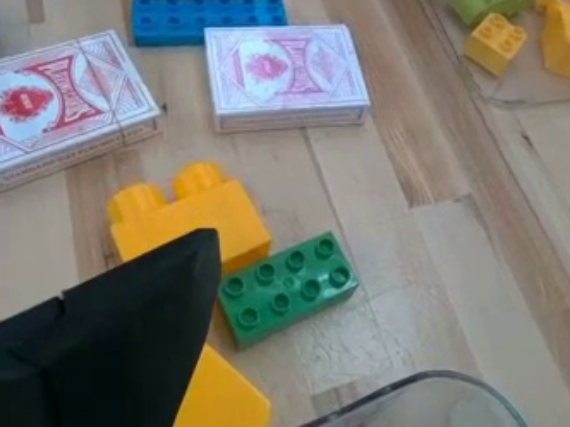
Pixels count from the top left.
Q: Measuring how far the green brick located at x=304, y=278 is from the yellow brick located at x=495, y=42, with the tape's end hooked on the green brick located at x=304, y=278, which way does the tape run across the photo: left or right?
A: right
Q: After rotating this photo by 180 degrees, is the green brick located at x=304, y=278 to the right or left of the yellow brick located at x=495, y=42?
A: right
